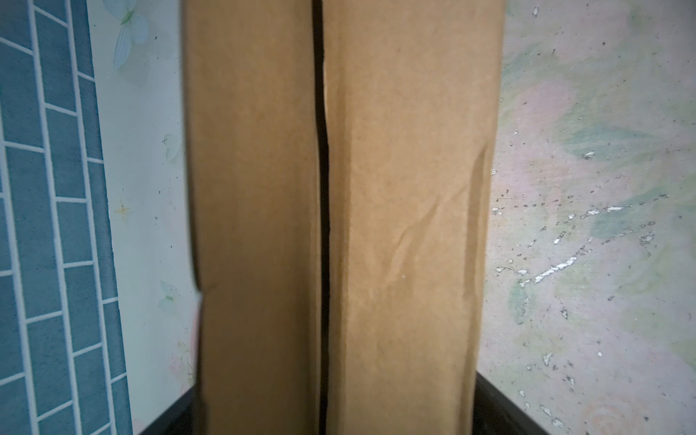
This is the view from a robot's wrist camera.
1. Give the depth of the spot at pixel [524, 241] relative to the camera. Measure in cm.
Around 20.0 centimetres.
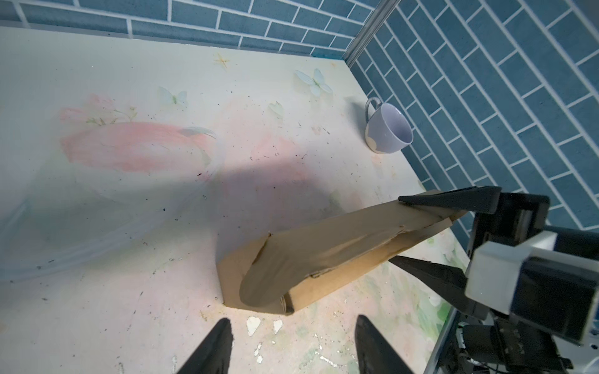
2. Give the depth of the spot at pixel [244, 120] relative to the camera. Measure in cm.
Around 39.7 centimetres.
